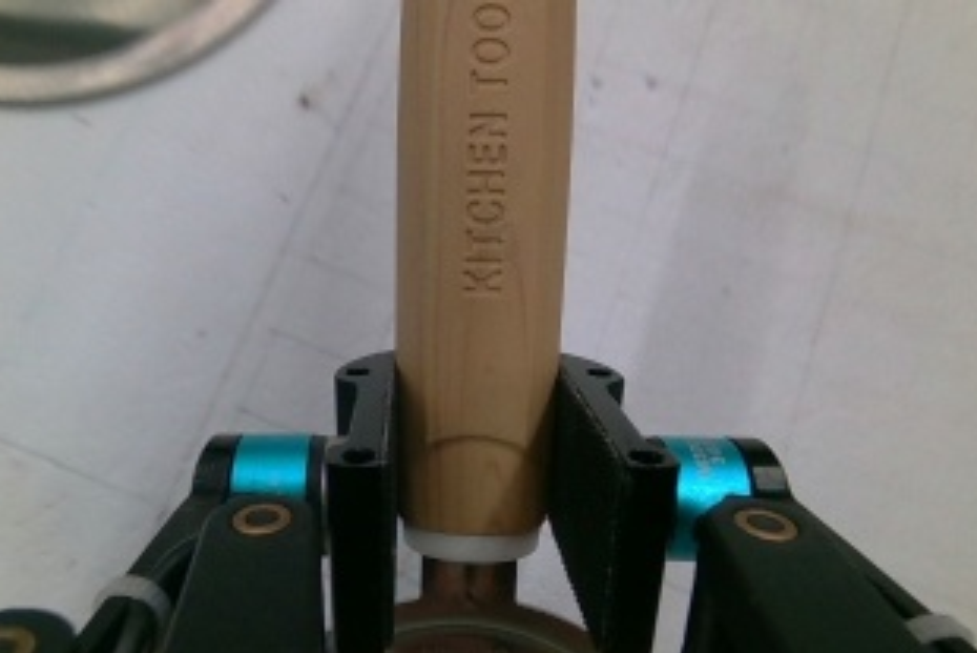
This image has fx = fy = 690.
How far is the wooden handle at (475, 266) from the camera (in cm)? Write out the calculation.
Actual size ≈ 2.0 cm
Edges: (397, 264), (561, 270)
Size in pixels = sqrt((561 - 397)^2 + (270 - 264)^2) = 164 px
Depth = focal length * actual size / size in pixels = 690 * 2.0 / 164 = 8.4 cm
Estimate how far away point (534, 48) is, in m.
0.080
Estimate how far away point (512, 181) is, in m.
0.080
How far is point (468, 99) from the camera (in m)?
0.081
